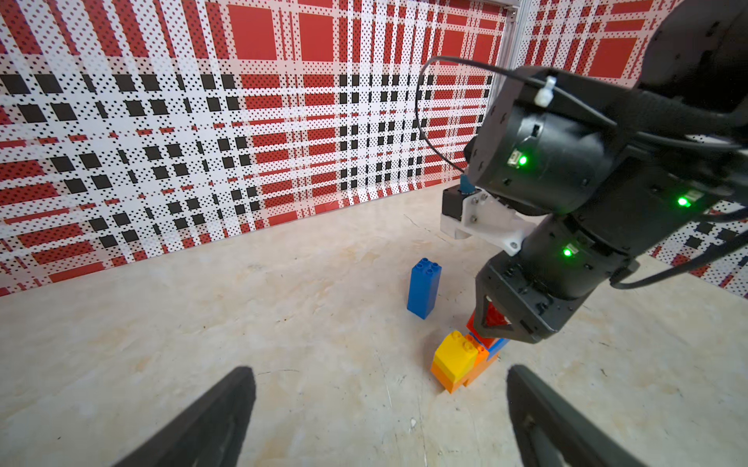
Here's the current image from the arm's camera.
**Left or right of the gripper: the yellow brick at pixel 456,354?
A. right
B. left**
A.

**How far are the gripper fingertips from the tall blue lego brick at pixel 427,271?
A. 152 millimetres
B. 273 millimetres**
B.

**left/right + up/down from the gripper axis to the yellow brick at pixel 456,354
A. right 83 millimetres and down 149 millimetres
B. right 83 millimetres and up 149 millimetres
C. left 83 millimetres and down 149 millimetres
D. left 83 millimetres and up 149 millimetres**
A.

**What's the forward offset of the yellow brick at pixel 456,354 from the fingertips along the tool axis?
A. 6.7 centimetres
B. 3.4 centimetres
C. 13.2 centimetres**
C.

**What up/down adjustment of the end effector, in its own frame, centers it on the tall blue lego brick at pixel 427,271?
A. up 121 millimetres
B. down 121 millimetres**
B.

